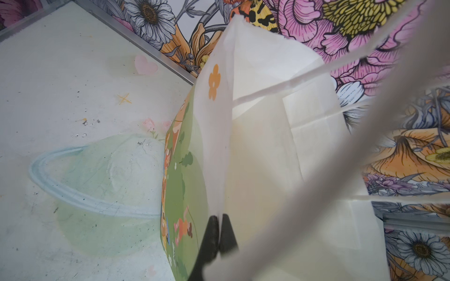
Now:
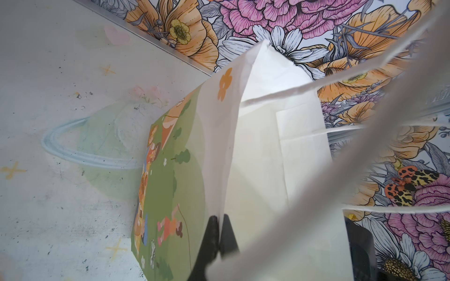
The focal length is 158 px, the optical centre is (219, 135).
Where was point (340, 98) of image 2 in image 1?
[417, 177]
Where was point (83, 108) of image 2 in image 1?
[85, 135]
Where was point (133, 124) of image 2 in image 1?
[131, 161]
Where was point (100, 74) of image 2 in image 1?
[114, 102]
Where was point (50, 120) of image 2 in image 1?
[47, 144]
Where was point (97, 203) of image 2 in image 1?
[56, 251]
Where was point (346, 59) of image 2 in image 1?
[437, 130]
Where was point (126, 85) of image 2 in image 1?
[137, 117]
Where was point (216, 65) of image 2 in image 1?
hidden
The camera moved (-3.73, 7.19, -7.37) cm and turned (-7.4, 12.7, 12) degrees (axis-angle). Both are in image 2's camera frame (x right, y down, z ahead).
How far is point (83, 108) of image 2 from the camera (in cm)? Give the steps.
Match in image 1: (85, 135)
Lens distortion: small
Corrected for the turn = (85, 135) rotated by (7.4, -12.7, -12) degrees = (12, 151)
Shift in x = 12 − 83 = -71 px
Pixels from centre = 12 − 219 = -207 px
Depth = (focal length × move right − pixels from centre × move ahead) / shift = (158 × (-3.73) − (-207) × (-7.37)) / (-71) = (-589.34 − 1525.59) / (-71) = -2114.93 / (-71) = 29.8 cm
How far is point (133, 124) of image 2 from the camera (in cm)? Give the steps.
Match in image 1: (131, 161)
Lens distortion: small
Corrected for the turn = (131, 161) rotated by (7.4, -12.7, -12) degrees = (88, 167)
Shift in x = 88 − 133 = -45 px
Pixels from centre = 88 − 219 = -131 px
Depth = (focal length × move right − pixels from centre × move ahead) / shift = (158 × (-3.73) − (-131) × (-7.37)) / (-45) = (-589.34 − 965.47) / (-45) = -1554.81 / (-45) = 34.6 cm
